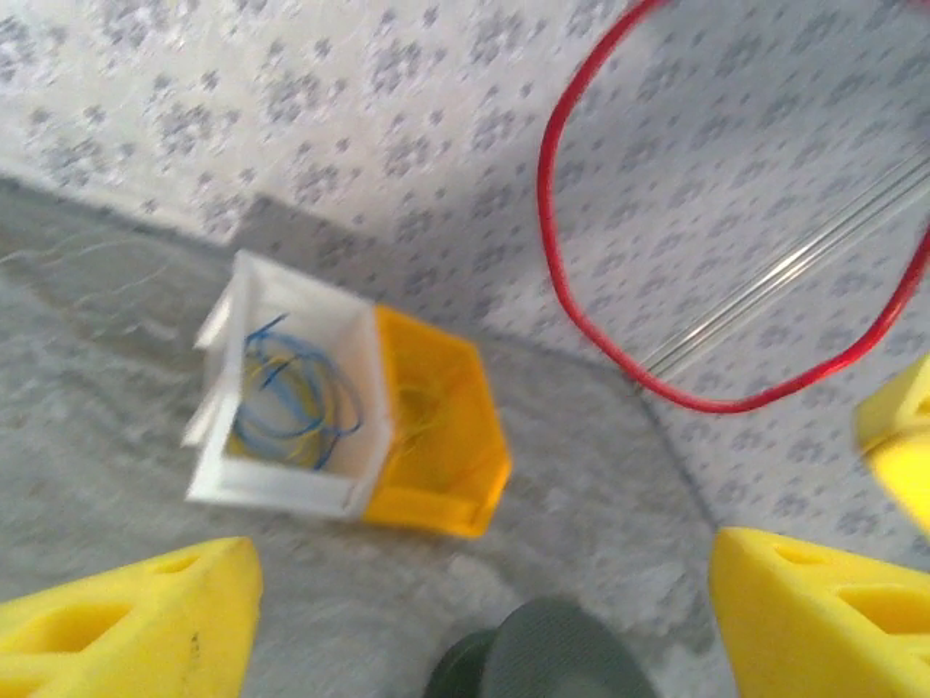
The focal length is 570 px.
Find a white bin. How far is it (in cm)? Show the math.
Pixel: (366, 371)
Edge pixels: (205, 374), (386, 398)
Span in the image = sqrt((386 - 205)**2 + (398 - 374)**2) = 183 px
Physical span ~ 13.8 cm
Distance = focal length * physical span / span in the image = 570 * 13.8 / 183 = 43.0 cm
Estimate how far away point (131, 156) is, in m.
0.45
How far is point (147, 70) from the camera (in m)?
0.41
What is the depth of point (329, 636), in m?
0.37
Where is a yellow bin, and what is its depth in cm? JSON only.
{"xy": [436, 480], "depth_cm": 52.6}
